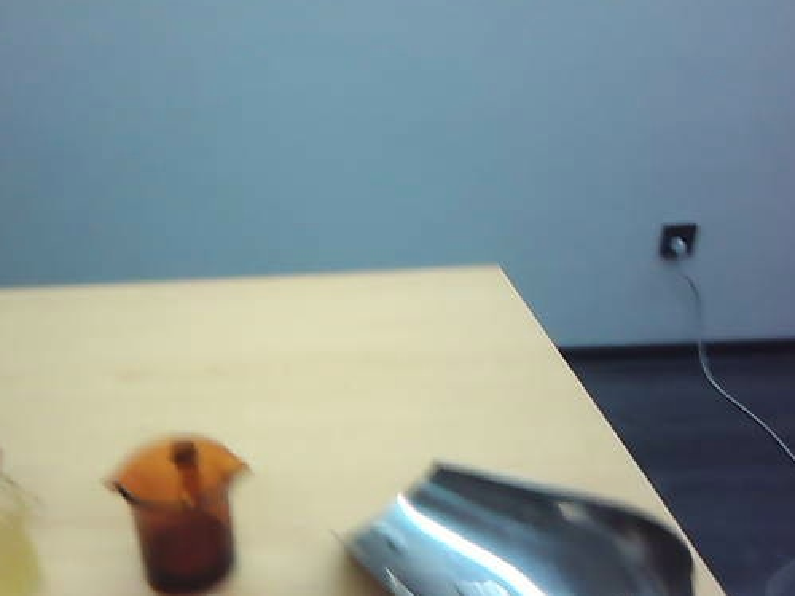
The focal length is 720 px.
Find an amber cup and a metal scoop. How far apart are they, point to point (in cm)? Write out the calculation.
Amber cup: at (182, 518), depth ≈ 35.0 cm
Metal scoop: at (524, 582), depth ≈ 34.8 cm
Offset in the image plane ≈ 16.7 cm
Depth offset = 35.0 − 34.8 = 0.2 cm
Total distance = √(offset in the image plane² + depth offset²) = √(16.7² + 0.2²) = 16.7 cm
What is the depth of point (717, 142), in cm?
183.7
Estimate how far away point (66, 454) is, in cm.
48.8
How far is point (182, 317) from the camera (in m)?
0.671
